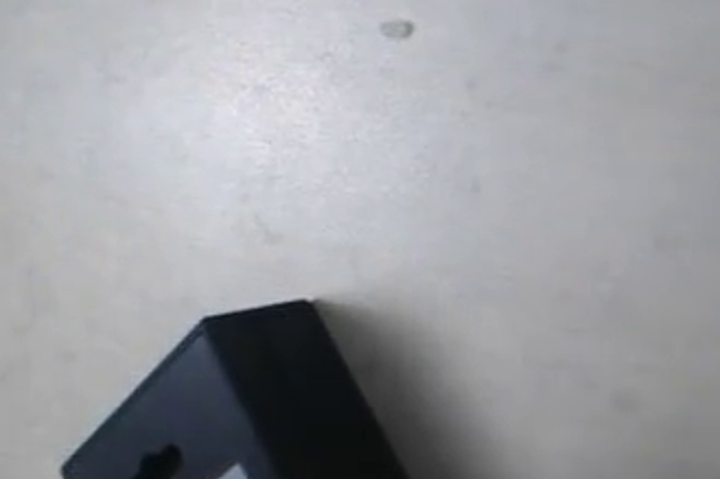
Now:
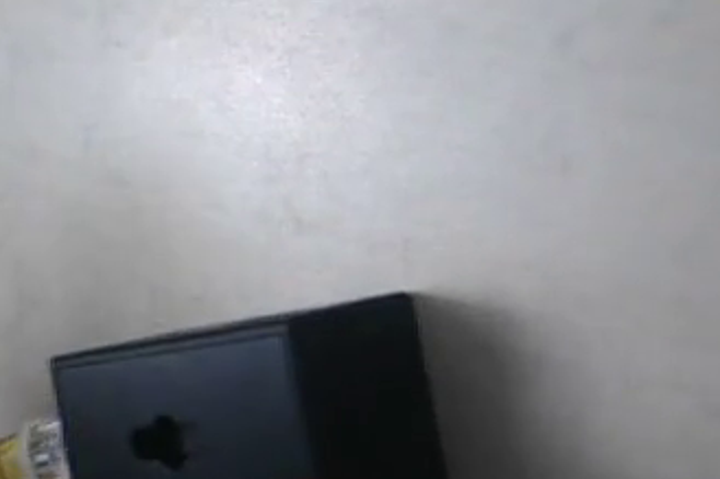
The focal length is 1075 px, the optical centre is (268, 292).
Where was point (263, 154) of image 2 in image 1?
[238, 176]
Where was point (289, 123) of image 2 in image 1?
[259, 150]
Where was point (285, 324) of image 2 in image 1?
[244, 316]
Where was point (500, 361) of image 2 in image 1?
[428, 350]
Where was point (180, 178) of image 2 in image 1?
[169, 196]
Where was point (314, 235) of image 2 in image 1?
[279, 245]
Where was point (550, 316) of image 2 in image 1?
[466, 311]
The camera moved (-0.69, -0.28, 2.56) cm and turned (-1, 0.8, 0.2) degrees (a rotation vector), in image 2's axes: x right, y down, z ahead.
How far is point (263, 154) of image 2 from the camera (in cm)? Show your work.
Match in image 1: (238, 176)
Lens distortion: small
With the camera's turn undone = (238, 176) rotated by (1, -0.8, -0.2) degrees = (222, 157)
Shift in x = 222 - 263 = -41 px
Pixels from centre = 222 - 268 = -46 px
Depth = (focal length · move right - pixels from centre · move ahead) / shift = (1075 · (-0.69) - (-46) · 2.56) / (-41) = (-741.75 - (-117.76)) / (-41) = -623.99 / (-41) = 15.2 cm
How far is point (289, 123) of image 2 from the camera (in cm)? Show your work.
Match in image 1: (259, 150)
Lens distortion: small
With the camera's turn undone = (259, 150) rotated by (1, -0.8, -0.2) degrees = (243, 131)
Shift in x = 243 - 289 = -46 px
Pixels from centre = 243 - 268 = -25 px
Depth = (focal length · move right - pixels from centre · move ahead) / shift = (1075 · (-0.69) - (-25) · 2.56) / (-46) = (-741.75 - (-64)) / (-46) = -677.75 / (-46) = 14.7 cm
